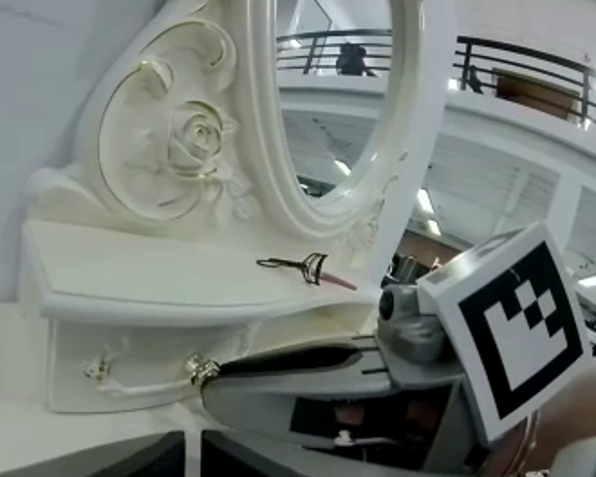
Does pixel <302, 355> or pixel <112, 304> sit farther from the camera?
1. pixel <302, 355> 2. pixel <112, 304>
1. pixel <302, 355>
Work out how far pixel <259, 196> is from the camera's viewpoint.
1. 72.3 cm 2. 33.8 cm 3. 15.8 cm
2. 33.8 cm
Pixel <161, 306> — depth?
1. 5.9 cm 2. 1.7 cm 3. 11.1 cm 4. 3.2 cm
3. 11.1 cm
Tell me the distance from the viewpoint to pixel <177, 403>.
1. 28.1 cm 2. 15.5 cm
2. 15.5 cm
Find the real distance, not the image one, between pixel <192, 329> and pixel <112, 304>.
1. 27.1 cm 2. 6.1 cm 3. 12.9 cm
2. 6.1 cm
